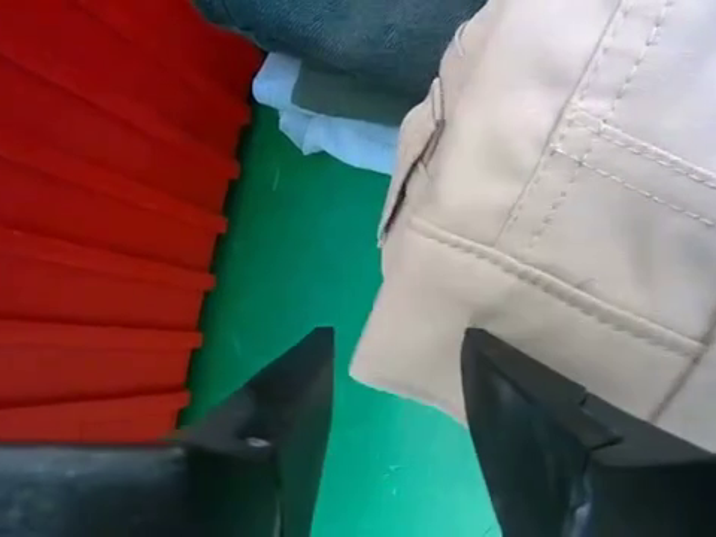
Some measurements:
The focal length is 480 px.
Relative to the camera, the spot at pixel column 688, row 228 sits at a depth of 96 mm.
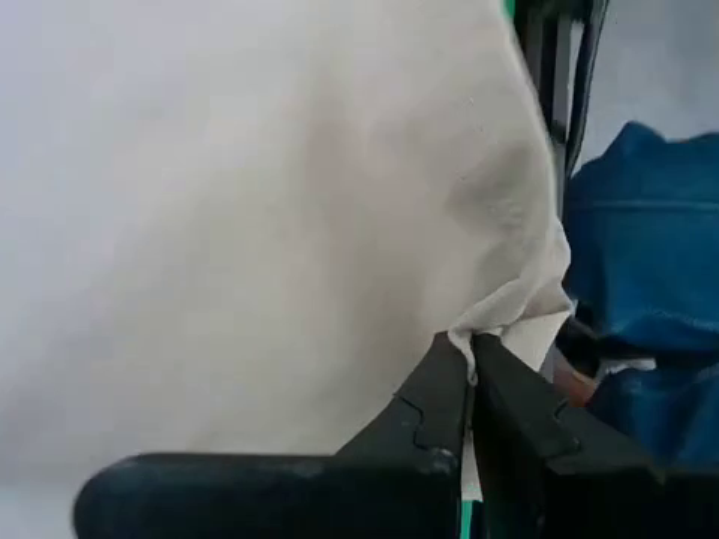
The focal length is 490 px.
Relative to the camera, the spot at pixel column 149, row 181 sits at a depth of 154 mm.
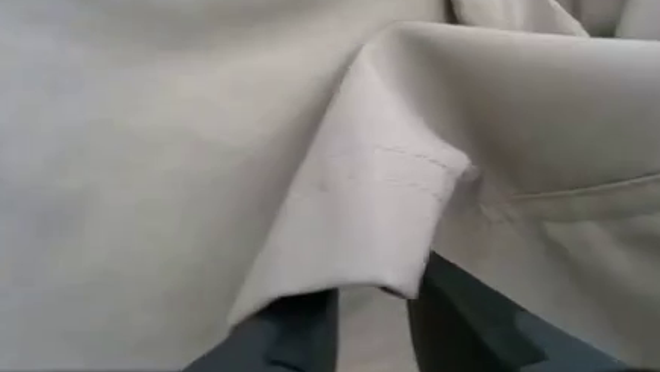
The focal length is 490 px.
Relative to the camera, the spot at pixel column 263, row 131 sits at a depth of 121 mm.
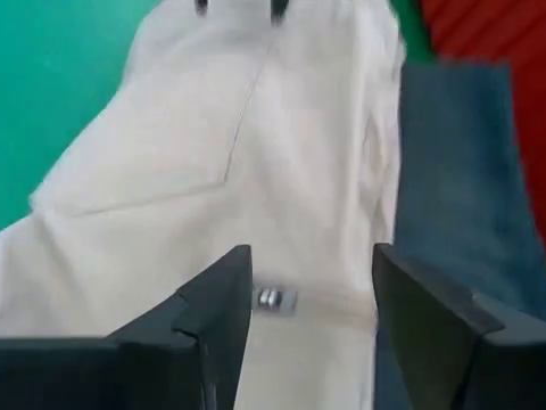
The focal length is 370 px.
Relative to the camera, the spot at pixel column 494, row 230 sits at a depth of 244 mm.
